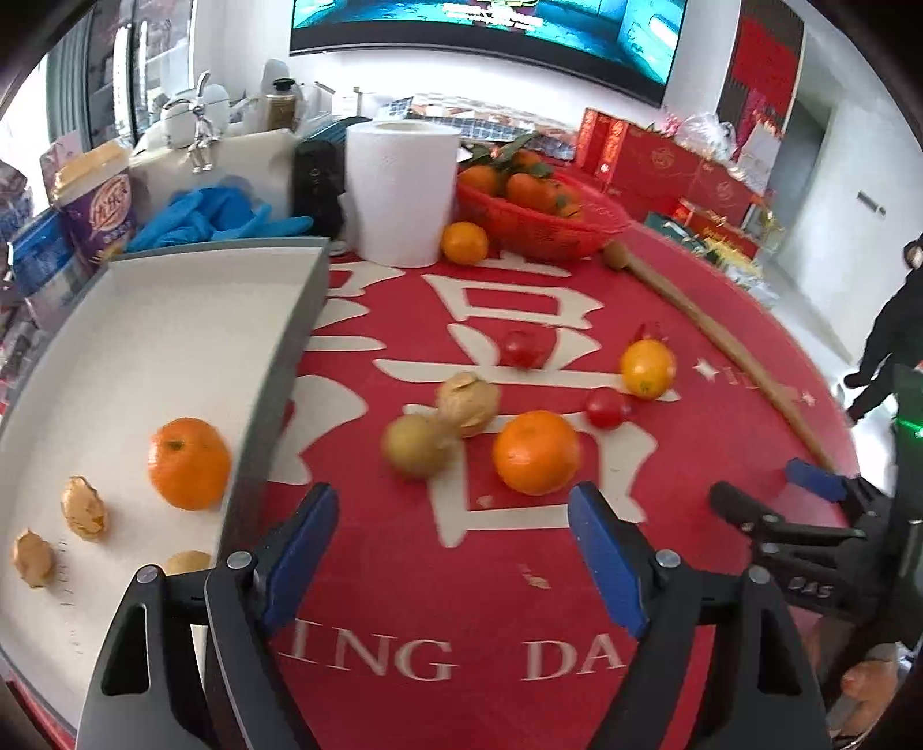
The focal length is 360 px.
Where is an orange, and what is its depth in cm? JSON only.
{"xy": [536, 452], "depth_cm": 12.7}
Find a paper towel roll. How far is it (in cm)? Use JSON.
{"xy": [398, 165], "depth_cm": 18.2}
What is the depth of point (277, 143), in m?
0.181
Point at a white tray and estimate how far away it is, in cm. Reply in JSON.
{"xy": [203, 334], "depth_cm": 17.3}
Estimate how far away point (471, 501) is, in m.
0.140
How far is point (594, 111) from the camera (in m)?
1.016
